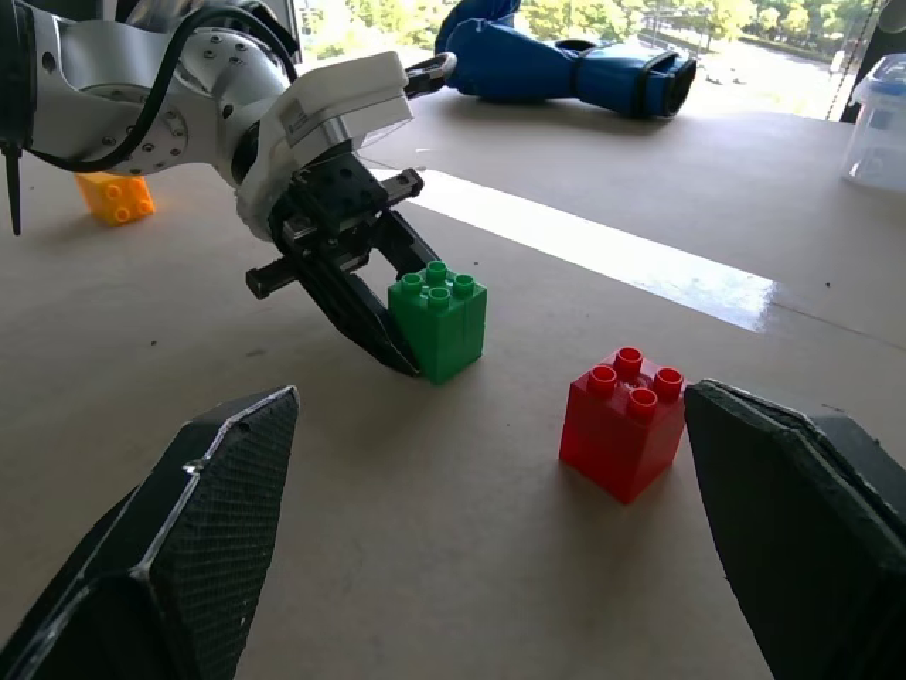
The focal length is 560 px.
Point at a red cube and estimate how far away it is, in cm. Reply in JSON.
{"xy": [624, 425], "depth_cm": 18.1}
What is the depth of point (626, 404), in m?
0.184
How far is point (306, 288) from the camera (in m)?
0.255
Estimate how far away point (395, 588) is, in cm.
16.7
